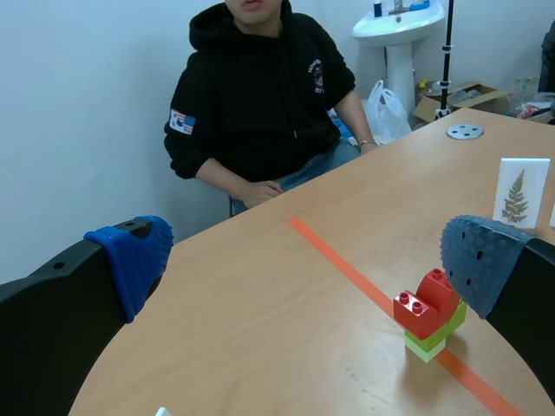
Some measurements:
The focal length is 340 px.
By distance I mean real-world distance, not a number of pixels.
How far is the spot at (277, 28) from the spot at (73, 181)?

69.1 cm

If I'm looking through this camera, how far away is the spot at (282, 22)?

91.5 cm

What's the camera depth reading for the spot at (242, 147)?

104.3 cm

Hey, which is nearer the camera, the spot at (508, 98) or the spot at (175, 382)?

the spot at (175, 382)

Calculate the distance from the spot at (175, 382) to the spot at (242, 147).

73.9 cm

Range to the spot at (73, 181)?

92.0 cm

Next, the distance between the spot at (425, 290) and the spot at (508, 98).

263.5 cm

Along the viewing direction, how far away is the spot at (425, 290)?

35.4 cm

